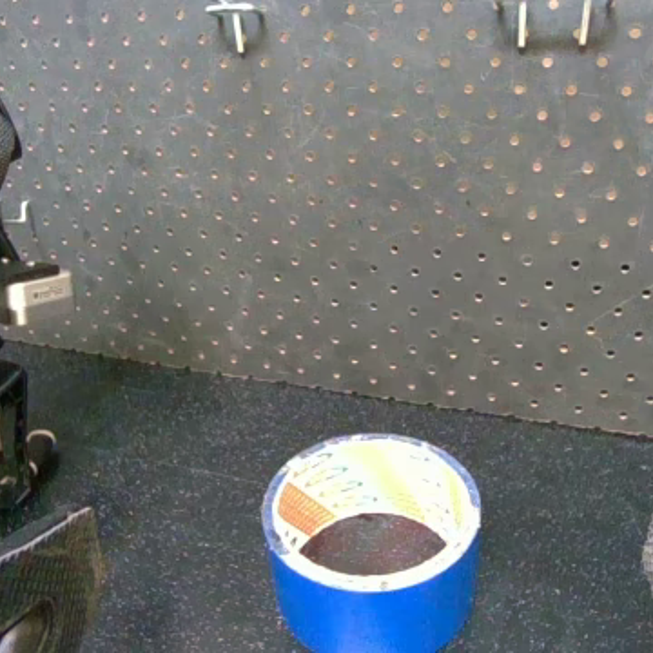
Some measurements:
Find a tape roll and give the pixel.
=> (376, 543)
